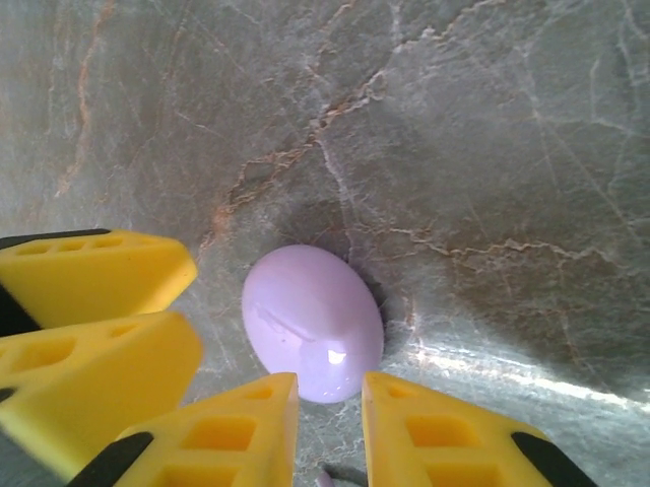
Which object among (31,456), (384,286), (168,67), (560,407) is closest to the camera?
(31,456)

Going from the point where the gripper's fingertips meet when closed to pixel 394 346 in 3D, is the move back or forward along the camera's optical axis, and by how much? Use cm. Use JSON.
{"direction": "forward", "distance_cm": 2.5}

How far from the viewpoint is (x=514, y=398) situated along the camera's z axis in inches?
3.87

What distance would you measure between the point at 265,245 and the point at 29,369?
0.078m

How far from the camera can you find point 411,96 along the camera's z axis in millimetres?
92

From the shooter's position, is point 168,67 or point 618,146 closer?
point 618,146

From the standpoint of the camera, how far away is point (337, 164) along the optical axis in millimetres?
111

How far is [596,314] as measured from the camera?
81 millimetres

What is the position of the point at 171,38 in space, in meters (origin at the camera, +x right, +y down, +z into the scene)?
(-0.056, -0.072, 0.141)

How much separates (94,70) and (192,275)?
0.114 meters

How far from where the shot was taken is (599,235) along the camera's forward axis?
7.6cm

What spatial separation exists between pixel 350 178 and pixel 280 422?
65mm

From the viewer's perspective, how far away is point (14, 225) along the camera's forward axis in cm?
36.7

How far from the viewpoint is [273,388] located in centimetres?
8.0

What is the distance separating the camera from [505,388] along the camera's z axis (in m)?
0.099

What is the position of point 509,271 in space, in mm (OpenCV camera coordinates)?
(41, 7, 90)

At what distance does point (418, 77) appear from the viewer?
3.52 inches

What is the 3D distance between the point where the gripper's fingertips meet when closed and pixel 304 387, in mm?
25

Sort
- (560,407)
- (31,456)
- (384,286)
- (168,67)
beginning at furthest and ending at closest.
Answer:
(168,67) → (384,286) → (560,407) → (31,456)

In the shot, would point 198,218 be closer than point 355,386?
No

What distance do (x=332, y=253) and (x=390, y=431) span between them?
0.215 feet

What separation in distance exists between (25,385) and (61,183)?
227mm

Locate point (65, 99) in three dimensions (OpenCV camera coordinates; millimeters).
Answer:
(-143, -76, 213)

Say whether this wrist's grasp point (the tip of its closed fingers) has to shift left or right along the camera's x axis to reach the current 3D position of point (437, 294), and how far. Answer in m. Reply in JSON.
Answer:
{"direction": "right", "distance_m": 0.028}

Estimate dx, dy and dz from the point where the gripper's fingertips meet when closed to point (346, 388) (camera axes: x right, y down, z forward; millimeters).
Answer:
(5, 6, 17)

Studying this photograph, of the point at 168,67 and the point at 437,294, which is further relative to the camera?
the point at 168,67
